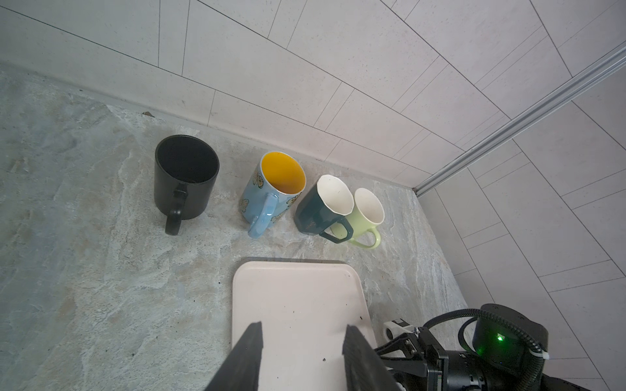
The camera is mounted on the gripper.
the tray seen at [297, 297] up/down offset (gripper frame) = Down by 9 inches.
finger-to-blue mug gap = 10 inches.
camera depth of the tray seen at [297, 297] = 15 inches.
